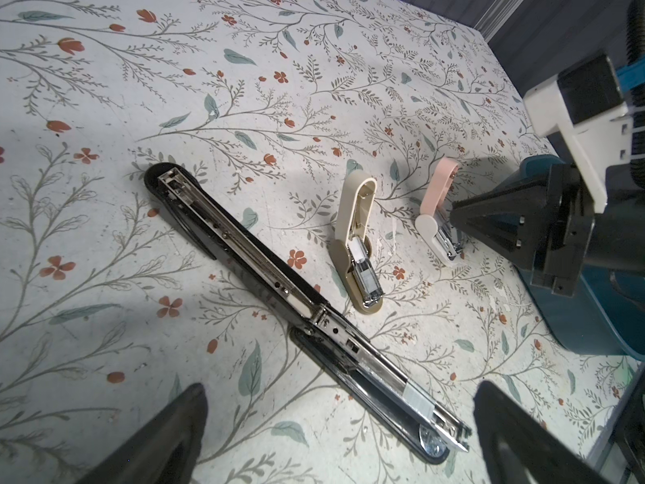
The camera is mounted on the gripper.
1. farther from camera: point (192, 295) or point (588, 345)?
point (588, 345)
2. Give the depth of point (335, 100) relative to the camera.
roughly 32.7 cm
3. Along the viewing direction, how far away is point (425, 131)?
roughly 38.2 cm
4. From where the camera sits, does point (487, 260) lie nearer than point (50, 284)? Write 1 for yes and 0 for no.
0
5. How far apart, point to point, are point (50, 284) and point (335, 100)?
roughly 29.7 cm
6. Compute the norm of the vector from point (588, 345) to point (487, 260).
roughly 13.6 cm
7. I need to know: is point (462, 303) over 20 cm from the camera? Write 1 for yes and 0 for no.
1
